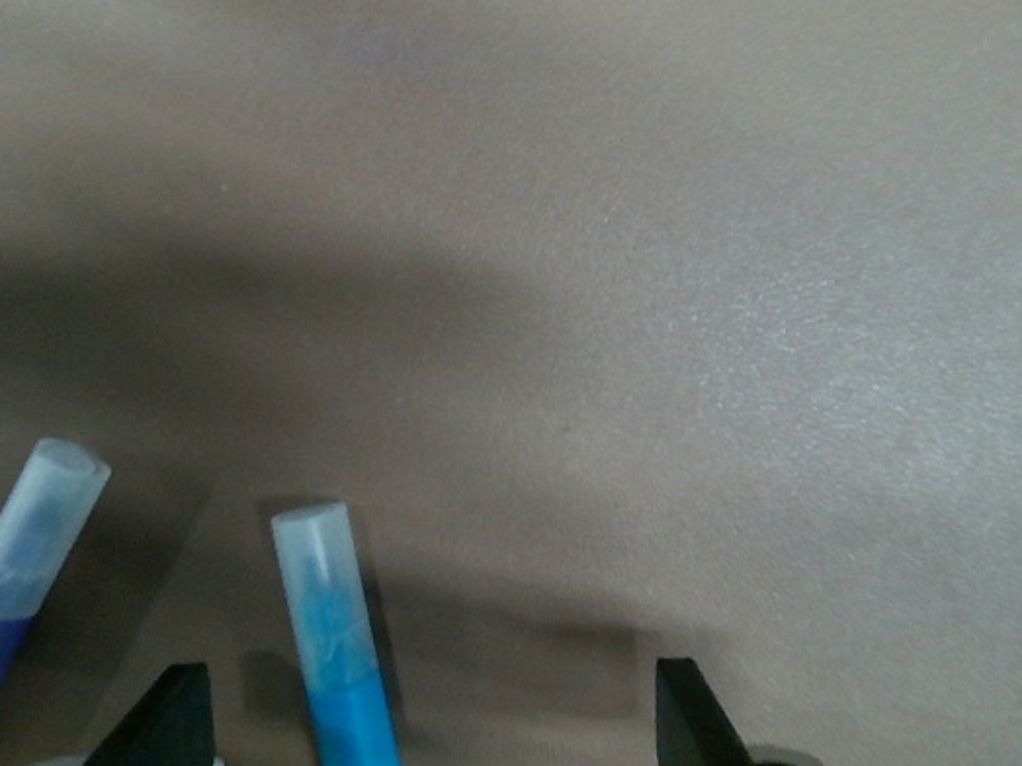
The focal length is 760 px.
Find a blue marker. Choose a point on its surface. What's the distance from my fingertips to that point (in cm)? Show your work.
Where the fingertips would meet: pixel (433, 675), depth ≈ 16.4 cm
Blue marker: pixel (319, 571), depth ≈ 15.1 cm
Ahead = object depth - fingertip depth = 15.1 - 16.4 = -1.3 cm
Right of the fingertips ≈ -2.2 cm
Down from the fingertips ≈ -2.5 cm
Total distance = √(ahead² + right² + down²) = √((-1.3)² + (-2.2)² + (-2.5)²) = 3.6 cm
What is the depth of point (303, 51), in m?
0.150
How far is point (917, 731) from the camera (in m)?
0.153
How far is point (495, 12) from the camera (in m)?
0.147
